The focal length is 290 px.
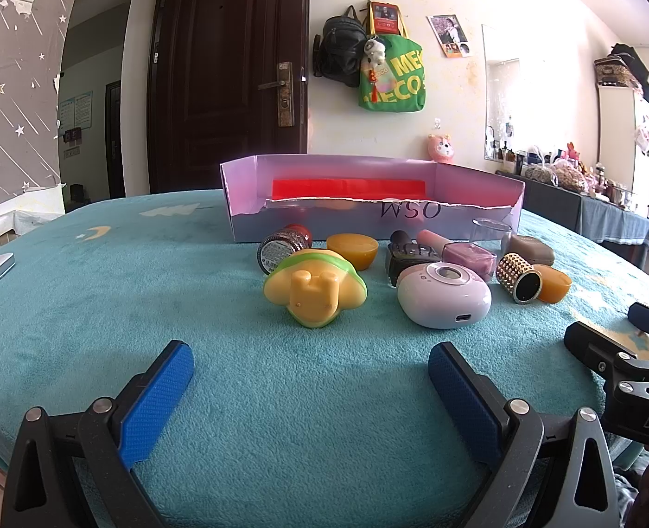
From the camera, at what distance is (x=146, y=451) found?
60 mm

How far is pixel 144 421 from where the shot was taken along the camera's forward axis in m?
0.063

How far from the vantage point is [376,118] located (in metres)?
1.251

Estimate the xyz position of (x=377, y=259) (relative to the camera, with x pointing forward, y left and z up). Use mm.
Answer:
(216, -40, 4)

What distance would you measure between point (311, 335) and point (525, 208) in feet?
4.842

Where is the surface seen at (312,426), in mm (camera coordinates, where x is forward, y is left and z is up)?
(83, 3, -53)

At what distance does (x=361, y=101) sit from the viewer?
3.704 ft

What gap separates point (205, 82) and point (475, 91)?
1.384 metres

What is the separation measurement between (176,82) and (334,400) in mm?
1396

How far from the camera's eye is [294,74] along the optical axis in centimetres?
88.0

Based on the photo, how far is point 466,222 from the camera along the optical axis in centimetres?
25.2

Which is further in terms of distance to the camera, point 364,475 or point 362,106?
point 362,106

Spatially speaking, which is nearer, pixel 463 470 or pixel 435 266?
pixel 463 470

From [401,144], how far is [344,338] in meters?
1.394

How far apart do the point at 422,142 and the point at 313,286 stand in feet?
4.732

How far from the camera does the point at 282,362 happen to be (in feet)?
0.366

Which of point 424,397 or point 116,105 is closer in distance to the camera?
point 424,397

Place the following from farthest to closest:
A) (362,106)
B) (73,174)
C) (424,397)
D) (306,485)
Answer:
(73,174) > (362,106) > (424,397) > (306,485)

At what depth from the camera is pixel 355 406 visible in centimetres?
9.2

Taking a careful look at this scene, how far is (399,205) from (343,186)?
215mm

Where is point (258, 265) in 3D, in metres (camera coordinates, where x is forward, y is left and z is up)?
(0.199, 0.047, -0.001)

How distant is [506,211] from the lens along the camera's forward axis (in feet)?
0.820

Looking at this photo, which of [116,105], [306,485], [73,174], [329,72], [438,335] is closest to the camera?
[306,485]
